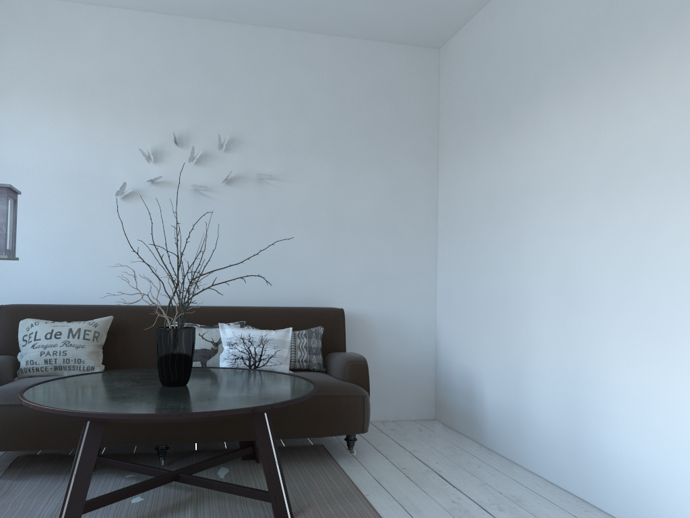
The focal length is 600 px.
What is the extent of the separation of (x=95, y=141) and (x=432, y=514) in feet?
10.1

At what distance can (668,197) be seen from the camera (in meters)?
2.34

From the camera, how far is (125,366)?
365 cm

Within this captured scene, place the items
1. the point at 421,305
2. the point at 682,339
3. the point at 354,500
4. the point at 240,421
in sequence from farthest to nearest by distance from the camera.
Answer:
the point at 421,305 > the point at 240,421 > the point at 354,500 > the point at 682,339

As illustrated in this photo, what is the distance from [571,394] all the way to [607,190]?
99 centimetres

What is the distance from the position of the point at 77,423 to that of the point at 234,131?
7.14 feet

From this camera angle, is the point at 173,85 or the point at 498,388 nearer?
the point at 498,388

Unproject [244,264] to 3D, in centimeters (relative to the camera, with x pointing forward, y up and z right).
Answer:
(416, 4, -70)

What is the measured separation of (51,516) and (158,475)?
0.48 meters

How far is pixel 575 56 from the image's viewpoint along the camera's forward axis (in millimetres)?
2937

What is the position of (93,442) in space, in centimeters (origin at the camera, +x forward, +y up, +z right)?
(231, -67, -97)

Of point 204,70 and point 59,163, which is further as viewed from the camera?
point 204,70

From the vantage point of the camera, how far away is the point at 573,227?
9.58ft

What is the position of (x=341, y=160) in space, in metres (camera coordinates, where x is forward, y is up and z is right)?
(4.35, 0.79, -0.03)

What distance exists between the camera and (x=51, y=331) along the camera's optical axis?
344 centimetres

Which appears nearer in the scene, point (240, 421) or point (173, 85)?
point (240, 421)

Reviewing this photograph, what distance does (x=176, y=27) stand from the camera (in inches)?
161

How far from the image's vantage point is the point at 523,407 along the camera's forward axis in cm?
330

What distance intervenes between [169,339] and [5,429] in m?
0.97

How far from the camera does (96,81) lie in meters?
3.94

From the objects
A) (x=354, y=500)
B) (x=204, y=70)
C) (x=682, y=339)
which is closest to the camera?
(x=682, y=339)

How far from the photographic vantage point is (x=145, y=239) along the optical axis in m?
4.00

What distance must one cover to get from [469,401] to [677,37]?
2449 mm
